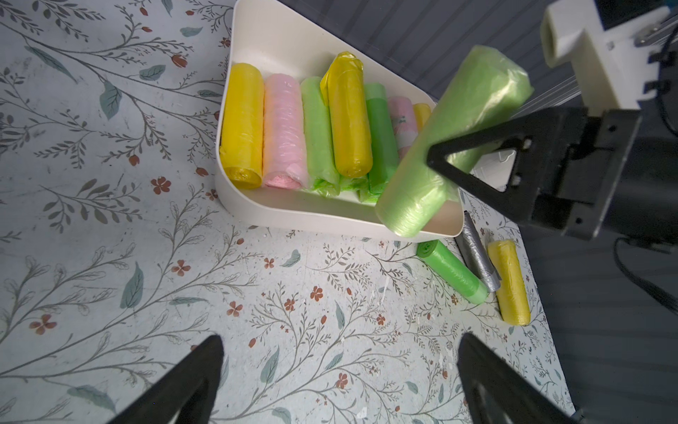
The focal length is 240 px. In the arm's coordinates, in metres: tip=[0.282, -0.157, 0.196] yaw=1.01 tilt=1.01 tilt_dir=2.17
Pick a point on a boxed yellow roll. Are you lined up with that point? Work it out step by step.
Boxed yellow roll: pixel (243, 105)
Spot straight below the gripper: (240, 334)
Offset right in the picture ~ -0.042 m
Offset up in the picture ~ 0.208 m
Picture right, in the arm's axes = (cos(yaw), sin(yaw)) = (cos(1.01), sin(1.01)) = (0.532, 0.847)
Picture up, in the arm's axes = (-sin(yaw), cos(yaw)) = (-0.847, 0.532)
Move = offset right * picture right + offset up * picture up = -0.042 * (0.532, 0.847) + 0.208 * (-0.847, 0.532) = (-0.199, 0.075) m
Goal = tip + move = (0.282, -0.157) + (-0.199, 0.075) = (0.083, -0.082) m
Length of the move = sqrt((-0.199)**2 + 0.075**2) = 0.213 m
Lined up (within 0.02 m)? 0.213 >= 0.02, so no
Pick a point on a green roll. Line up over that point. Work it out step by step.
Green roll: pixel (434, 253)
Spot straight below the gripper: (240, 334)
Offset right in the picture ~ 0.271 m
Offset up in the picture ~ 0.104 m
Picture right, in the arm's axes = (cos(yaw), sin(yaw)) = (cos(1.01), sin(1.01)) = (0.532, 0.847)
Picture up, in the arm's axes = (-sin(yaw), cos(yaw)) = (-0.847, 0.532)
Move = offset right * picture right + offset up * picture up = 0.271 * (0.532, 0.847) + 0.104 * (-0.847, 0.532) = (0.056, 0.285) m
Goal = tip + move = (0.282, -0.157) + (0.056, 0.285) = (0.338, 0.128) m
Length of the move = sqrt(0.056**2 + 0.285**2) = 0.290 m
Already lined up (within 0.02 m)? 0.290 >= 0.02, so no
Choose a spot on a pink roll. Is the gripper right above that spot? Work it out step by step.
Pink roll: pixel (286, 171)
Spot straight below the gripper: (240, 334)
Offset right in the picture ~ 0.012 m
Offset up in the picture ~ 0.148 m
Picture right, in the arm's axes = (cos(yaw), sin(yaw)) = (cos(1.01), sin(1.01)) = (0.532, 0.847)
Picture up, in the arm's axes = (-sin(yaw), cos(yaw)) = (-0.847, 0.532)
Move = offset right * picture right + offset up * picture up = 0.012 * (0.532, 0.847) + 0.148 * (-0.847, 0.532) = (-0.119, 0.089) m
Goal = tip + move = (0.282, -0.157) + (-0.119, 0.089) = (0.163, -0.068) m
Length of the move = sqrt((-0.119)**2 + 0.089**2) = 0.149 m
Lined up (within 0.02 m)? 0.149 >= 0.02, so no
